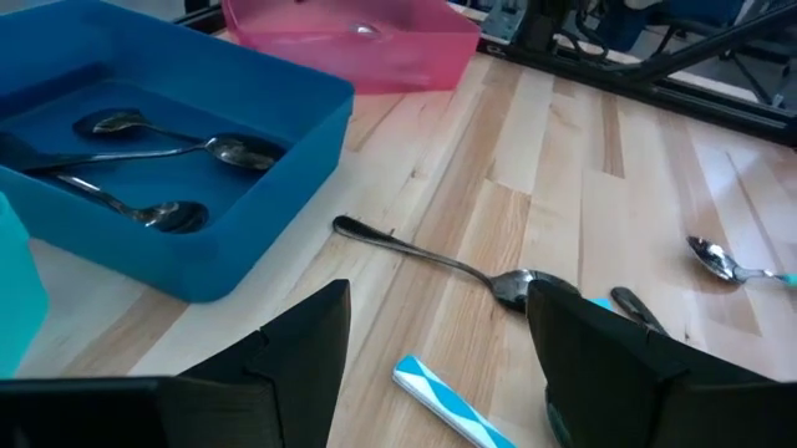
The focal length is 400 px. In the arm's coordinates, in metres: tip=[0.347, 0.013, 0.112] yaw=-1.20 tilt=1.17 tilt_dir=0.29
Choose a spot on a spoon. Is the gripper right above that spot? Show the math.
Spoon: at (717, 261)
Spot straight below the gripper: below the image
Error right in the image ~ 0.261 m
Error up in the image ~ 0.145 m
Image right, in the arm's axes = (cos(yaw), sin(yaw)) = (cos(-1.20), sin(-1.20)) = (0.362, -0.932)
Image up, in the arm's axes = (-sin(yaw), cos(yaw)) = (0.932, 0.362)
Move = error right * image right + error up * image up = 0.261 * (0.362, -0.932) + 0.145 * (0.932, 0.362) = (0.230, -0.191) m
Target = tip + move = (0.347, 0.013) + (0.230, -0.191) = (0.577, -0.178) m
Length of the move = sqrt(0.230**2 + (-0.191)**2) = 0.299 m
Lined up (within 0.02 m)? 0.299 >= 0.02, so no
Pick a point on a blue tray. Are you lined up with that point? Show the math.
Blue tray: at (95, 56)
Spot straight below the gripper: below the image
Error right in the image ~ -0.268 m
Error up in the image ~ 0.290 m
Image right, in the arm's axes = (cos(yaw), sin(yaw)) = (cos(-1.20), sin(-1.20)) = (0.362, -0.932)
Image up, in the arm's axes = (-sin(yaw), cos(yaw)) = (0.932, 0.362)
Move = error right * image right + error up * image up = -0.268 * (0.362, -0.932) + 0.290 * (0.932, 0.362) = (0.173, 0.355) m
Target = tip + move = (0.347, 0.013) + (0.173, 0.355) = (0.520, 0.368) m
Length of the move = sqrt(0.173**2 + 0.355**2) = 0.395 m
Lined up (within 0.02 m)? 0.395 >= 0.02, so no
